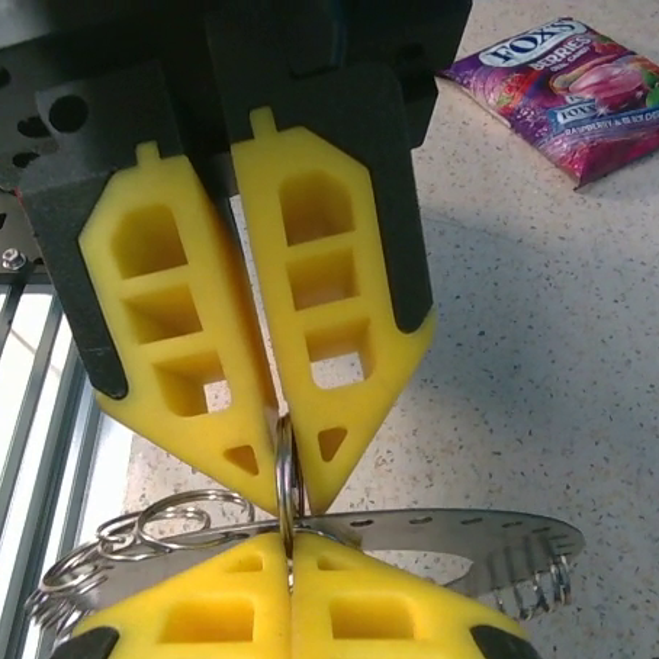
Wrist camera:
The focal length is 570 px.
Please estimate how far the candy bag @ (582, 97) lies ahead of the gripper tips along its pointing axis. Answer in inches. ~14.2 inches.
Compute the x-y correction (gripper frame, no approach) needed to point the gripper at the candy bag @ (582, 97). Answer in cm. Right by 20.4 centimeters, then up by 5.9 centimeters.
